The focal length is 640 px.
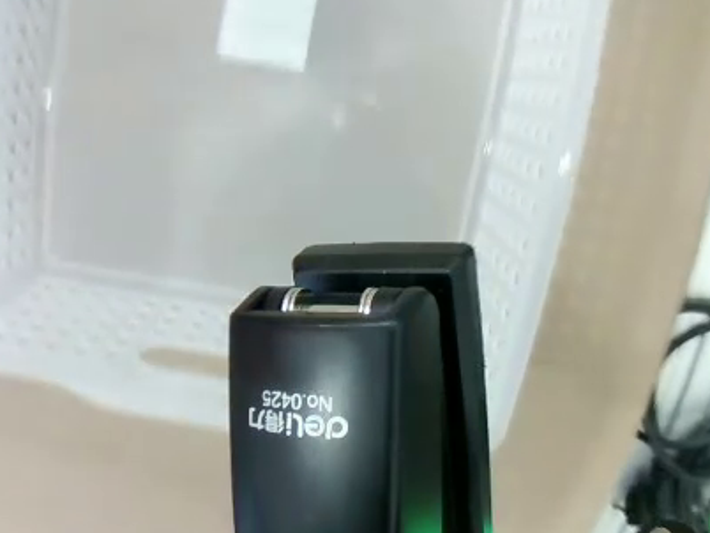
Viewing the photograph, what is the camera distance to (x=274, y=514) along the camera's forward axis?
0.087 meters

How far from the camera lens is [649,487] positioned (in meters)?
0.445

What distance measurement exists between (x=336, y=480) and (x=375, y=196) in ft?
0.616

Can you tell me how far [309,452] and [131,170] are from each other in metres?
0.206

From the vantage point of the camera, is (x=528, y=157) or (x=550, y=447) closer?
(x=528, y=157)

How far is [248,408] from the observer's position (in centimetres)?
8.8

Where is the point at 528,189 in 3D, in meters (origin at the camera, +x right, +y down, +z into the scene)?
(0.058, -0.026, 0.210)

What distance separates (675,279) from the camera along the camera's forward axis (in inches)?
10.80

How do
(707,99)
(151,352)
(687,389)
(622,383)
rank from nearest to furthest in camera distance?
1. (151,352)
2. (707,99)
3. (622,383)
4. (687,389)

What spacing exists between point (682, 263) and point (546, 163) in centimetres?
12.1

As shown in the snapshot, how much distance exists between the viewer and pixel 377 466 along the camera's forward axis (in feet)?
0.275

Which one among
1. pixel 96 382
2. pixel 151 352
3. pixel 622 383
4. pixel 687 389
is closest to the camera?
pixel 96 382

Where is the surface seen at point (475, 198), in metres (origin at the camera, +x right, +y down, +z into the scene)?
(0.050, -0.028, 0.260)

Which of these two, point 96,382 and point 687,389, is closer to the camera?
point 96,382

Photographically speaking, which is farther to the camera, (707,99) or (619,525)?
(619,525)

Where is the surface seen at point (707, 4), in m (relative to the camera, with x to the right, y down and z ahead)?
(0.156, -0.120, 0.239)

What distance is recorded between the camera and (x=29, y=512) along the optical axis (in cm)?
31.4

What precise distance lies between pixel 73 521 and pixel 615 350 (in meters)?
0.301

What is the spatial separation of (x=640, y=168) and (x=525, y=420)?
0.425 feet

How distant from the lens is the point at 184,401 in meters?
0.211

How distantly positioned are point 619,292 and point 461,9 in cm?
14.1

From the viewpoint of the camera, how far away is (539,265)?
0.195 meters

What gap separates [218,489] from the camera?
30.7cm
